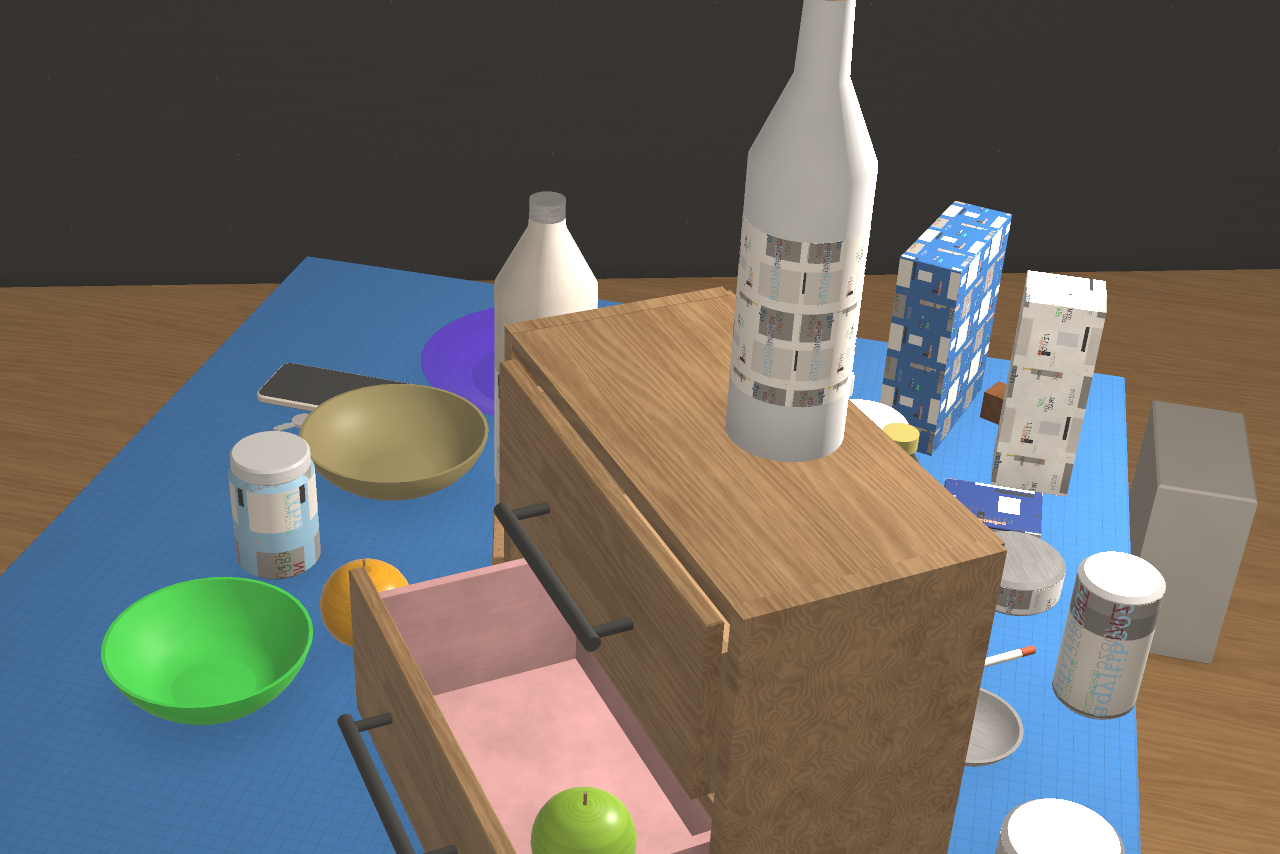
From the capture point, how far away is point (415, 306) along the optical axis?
1.844 meters

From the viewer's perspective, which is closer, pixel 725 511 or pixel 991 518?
pixel 725 511

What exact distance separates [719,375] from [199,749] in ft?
1.592

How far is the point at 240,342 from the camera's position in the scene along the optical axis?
1757 millimetres

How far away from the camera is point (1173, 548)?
2.695 m

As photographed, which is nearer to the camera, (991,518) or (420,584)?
(420,584)

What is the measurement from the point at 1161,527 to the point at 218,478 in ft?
5.560

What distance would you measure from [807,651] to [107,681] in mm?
632

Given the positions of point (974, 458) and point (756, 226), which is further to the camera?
point (974, 458)

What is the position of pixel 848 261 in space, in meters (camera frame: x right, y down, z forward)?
(0.122, -0.097, 0.960)

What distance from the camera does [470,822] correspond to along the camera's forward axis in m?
0.996

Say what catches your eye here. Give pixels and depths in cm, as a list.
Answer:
- jar (274,505): 136.1 cm
- box (944,319): 154.7 cm

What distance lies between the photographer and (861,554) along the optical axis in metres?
0.944

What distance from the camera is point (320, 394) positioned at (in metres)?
1.656

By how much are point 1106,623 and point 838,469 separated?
34.8cm

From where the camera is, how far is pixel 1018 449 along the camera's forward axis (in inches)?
61.28

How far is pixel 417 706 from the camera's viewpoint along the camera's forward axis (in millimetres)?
1066

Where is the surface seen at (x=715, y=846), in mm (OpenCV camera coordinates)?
(45, 251, 985)
